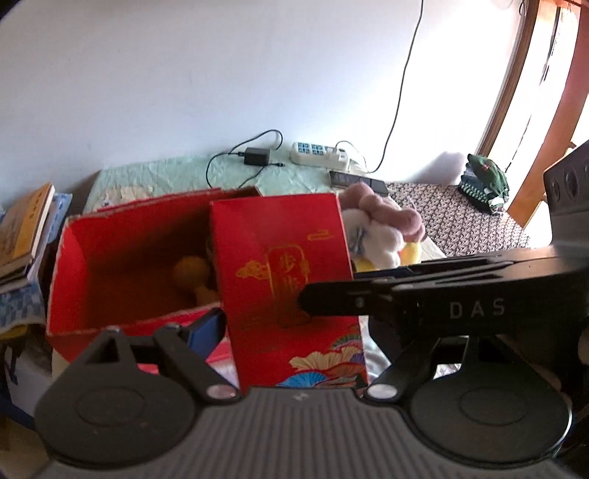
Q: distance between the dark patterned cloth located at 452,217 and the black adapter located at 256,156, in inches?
Best guess: 29.8 inches.

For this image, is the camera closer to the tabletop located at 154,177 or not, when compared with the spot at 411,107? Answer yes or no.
Yes.

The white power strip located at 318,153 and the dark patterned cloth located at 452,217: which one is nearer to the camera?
The closer one is the white power strip.

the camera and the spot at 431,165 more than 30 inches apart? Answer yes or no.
Yes.

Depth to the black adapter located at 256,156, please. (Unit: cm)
About 66.4 centimeters from the camera.

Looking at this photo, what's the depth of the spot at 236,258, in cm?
13.7 centimeters from the camera.

